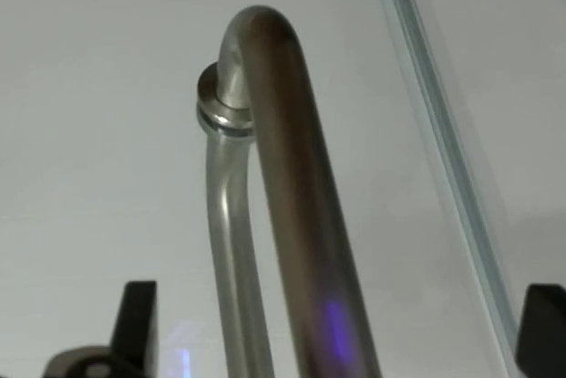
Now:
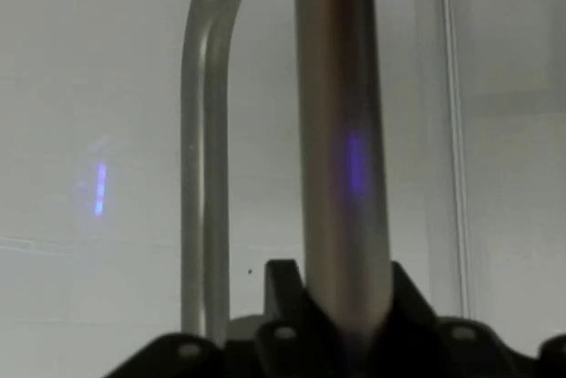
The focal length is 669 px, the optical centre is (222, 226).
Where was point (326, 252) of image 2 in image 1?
moved
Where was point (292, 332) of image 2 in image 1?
on the gripper
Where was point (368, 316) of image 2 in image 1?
moved
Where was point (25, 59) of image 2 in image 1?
[114, 266]
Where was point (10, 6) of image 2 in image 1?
[96, 222]
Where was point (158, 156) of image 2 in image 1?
hidden
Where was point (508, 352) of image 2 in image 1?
on the gripper
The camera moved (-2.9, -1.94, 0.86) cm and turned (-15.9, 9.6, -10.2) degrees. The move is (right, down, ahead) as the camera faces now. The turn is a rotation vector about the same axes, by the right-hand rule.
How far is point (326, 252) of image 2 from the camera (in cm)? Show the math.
In image 1: it moved, so can't triangulate
Depth by eye ≈ 14.5 cm
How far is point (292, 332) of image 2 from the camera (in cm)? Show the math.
In image 1: it moves with the camera, so can't triangulate
Depth by eye ≈ 12.8 cm
